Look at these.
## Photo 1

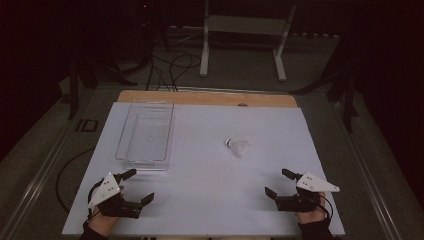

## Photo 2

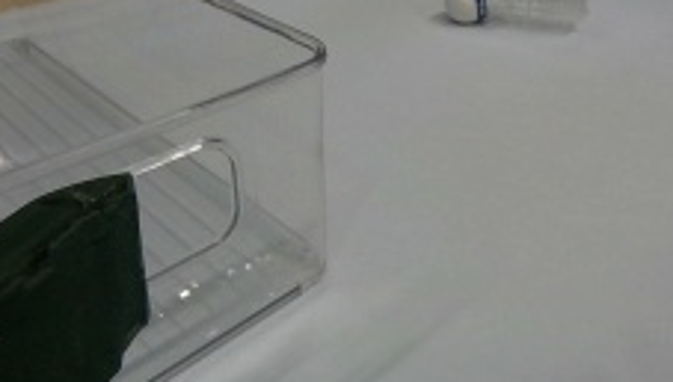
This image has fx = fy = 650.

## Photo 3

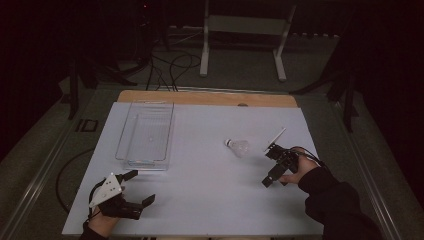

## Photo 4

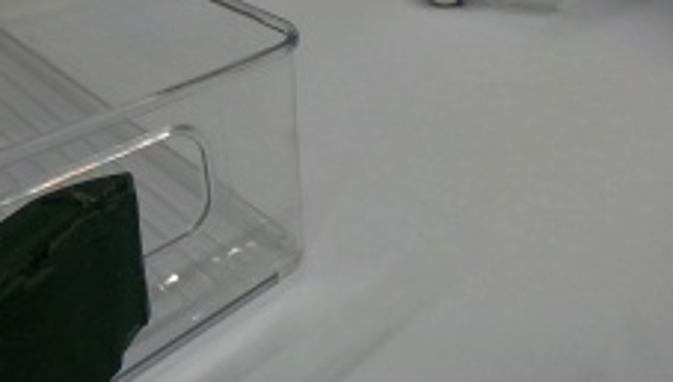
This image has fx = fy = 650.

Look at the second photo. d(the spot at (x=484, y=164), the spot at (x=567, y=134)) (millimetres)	48
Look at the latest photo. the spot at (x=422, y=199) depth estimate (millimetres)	234
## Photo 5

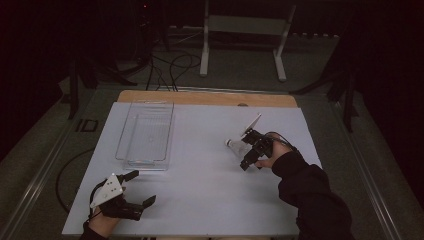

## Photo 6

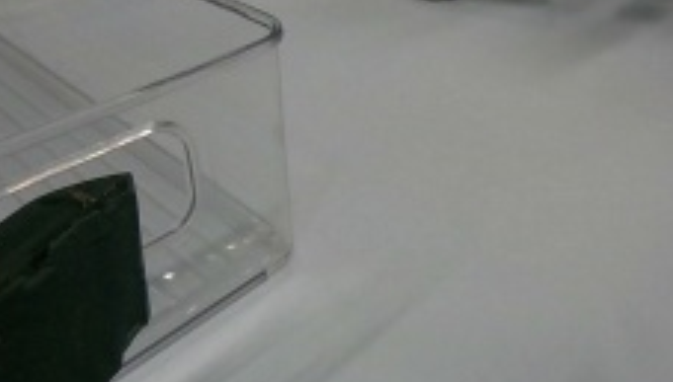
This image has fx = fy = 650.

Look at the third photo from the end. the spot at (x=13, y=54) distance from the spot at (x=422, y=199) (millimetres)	219
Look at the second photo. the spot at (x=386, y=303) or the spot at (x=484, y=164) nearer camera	spot at (x=386, y=303)
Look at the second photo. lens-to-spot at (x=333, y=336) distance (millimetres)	191
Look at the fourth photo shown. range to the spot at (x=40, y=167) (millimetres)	127
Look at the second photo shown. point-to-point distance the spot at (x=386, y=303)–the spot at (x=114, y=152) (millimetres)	100
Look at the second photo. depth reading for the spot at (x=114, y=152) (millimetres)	132
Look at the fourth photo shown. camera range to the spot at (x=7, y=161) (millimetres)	122
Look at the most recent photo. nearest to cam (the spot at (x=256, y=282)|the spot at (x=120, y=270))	spot at (x=120, y=270)
